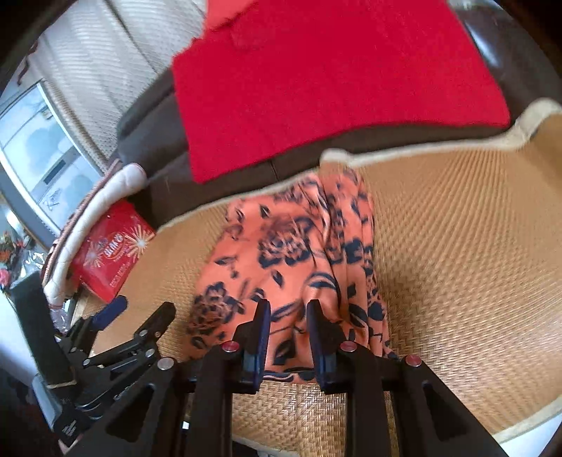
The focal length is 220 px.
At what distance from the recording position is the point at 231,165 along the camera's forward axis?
52.5 centimetres

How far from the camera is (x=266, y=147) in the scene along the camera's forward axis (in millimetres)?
482

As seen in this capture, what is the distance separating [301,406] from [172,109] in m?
0.80

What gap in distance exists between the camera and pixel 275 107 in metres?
0.44

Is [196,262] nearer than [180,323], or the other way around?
[180,323]

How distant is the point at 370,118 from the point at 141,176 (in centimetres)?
69.5

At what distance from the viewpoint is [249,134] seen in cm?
48.1

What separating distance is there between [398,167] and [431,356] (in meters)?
0.31

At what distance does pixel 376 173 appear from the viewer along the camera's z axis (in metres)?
0.34

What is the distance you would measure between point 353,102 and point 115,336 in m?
0.77

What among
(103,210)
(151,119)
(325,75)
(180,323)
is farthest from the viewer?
(151,119)

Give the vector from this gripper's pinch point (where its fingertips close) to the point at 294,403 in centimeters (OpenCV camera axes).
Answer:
(0.8, 11.6, 4.3)

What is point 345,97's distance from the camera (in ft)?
1.24

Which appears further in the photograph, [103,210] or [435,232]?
[103,210]

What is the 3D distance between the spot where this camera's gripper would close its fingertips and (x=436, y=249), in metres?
0.19

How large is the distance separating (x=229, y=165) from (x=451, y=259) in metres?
0.52

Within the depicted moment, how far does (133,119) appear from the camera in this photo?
610 mm

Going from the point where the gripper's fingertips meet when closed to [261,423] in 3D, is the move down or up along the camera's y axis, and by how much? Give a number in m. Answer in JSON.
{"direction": "down", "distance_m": 0.145}

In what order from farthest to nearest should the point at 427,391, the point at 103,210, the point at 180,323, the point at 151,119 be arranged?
the point at 151,119, the point at 103,210, the point at 180,323, the point at 427,391

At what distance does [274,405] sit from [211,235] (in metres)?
0.35

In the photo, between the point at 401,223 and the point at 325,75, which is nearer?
the point at 401,223

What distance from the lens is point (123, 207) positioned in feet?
1.83

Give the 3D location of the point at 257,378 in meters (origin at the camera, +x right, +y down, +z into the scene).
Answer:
(-0.010, 0.048, 0.068)

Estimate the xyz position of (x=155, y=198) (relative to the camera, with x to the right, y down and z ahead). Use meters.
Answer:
(-0.456, -0.173, 0.649)

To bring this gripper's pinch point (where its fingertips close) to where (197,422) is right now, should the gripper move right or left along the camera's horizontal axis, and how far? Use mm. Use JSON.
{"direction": "left", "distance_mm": 25}

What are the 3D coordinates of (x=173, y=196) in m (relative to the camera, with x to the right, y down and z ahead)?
(-0.363, -0.166, 0.625)

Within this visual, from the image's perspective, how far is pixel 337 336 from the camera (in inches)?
3.41
